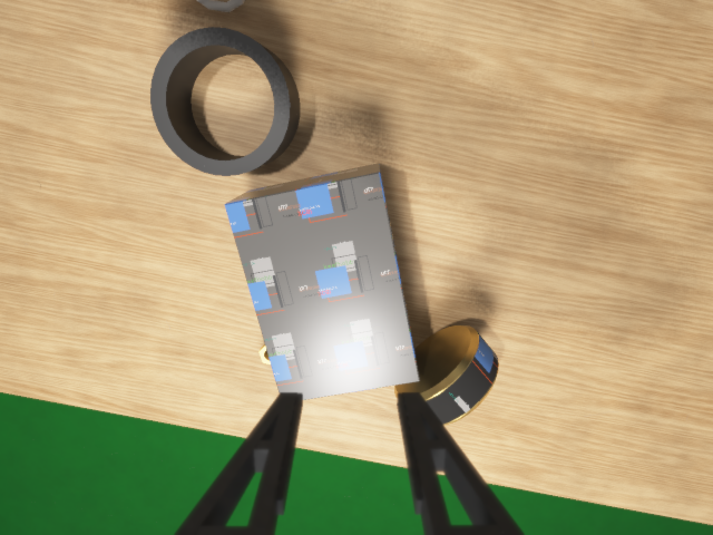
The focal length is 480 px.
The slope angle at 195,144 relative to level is 89 degrees.
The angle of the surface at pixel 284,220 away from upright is 90 degrees.
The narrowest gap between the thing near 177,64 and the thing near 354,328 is 0.6 inches.
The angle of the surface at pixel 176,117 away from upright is 0 degrees.
